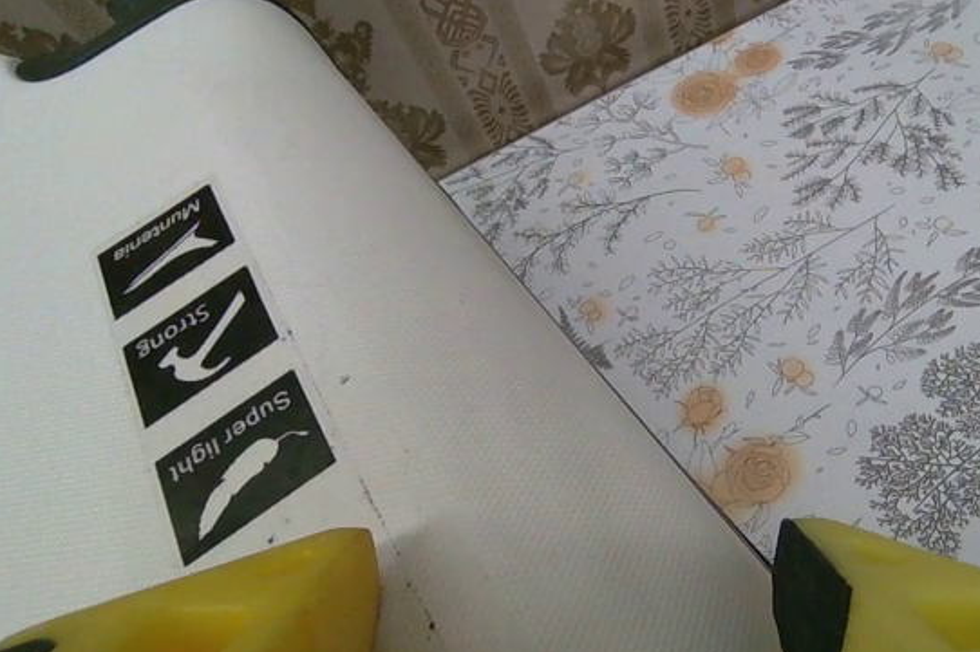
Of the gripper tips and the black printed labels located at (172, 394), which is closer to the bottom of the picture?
The gripper tips are nearer the bottom of the picture than the black printed labels located at (172, 394).

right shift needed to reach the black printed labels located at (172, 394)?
No.

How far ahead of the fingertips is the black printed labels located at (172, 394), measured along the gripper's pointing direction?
Looks like 33 millimetres.

